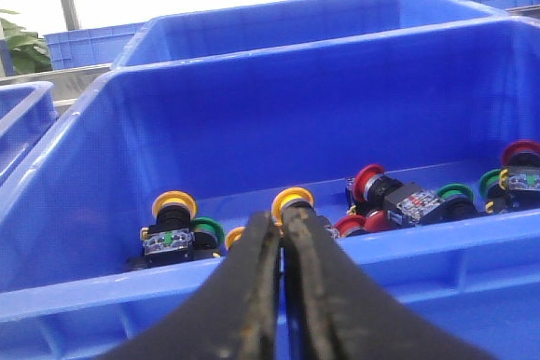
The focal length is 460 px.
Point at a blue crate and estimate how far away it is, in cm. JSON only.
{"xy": [184, 35], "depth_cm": 72.1}
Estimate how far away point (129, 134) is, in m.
0.454
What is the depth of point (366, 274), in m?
0.080
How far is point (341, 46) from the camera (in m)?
0.455
